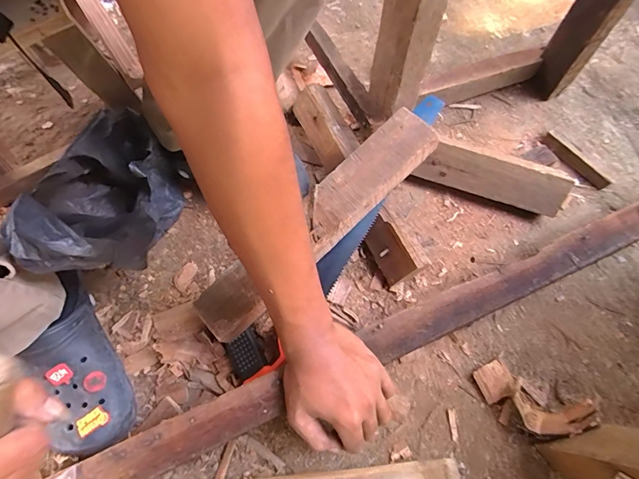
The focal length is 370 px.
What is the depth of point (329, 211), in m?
0.435
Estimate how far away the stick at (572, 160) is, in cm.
56.5
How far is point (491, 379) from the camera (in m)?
0.435
